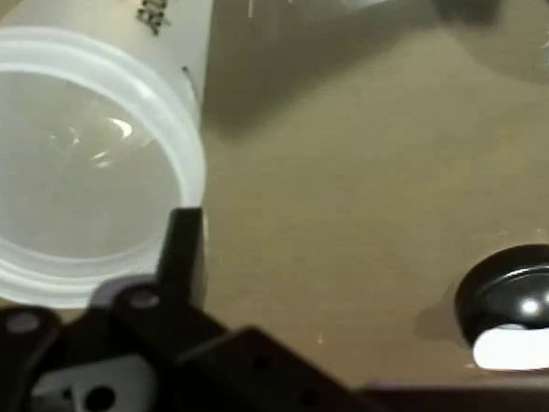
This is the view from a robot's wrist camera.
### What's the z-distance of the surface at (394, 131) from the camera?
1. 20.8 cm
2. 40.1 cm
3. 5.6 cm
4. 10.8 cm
2

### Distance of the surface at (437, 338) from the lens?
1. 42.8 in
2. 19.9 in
2

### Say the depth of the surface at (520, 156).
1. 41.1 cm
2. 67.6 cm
1

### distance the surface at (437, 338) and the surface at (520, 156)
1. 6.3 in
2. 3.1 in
1

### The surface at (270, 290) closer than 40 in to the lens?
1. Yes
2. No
1

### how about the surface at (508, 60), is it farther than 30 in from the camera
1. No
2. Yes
1

